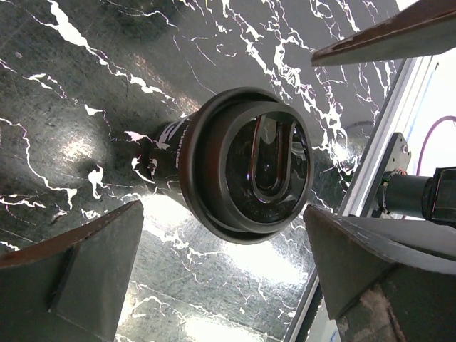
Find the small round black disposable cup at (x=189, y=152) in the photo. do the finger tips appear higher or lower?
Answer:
lower
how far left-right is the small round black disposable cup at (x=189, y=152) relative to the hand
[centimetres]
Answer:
1.7 centimetres to the left
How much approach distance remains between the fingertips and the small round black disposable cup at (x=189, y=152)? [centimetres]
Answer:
about 1.3 centimetres
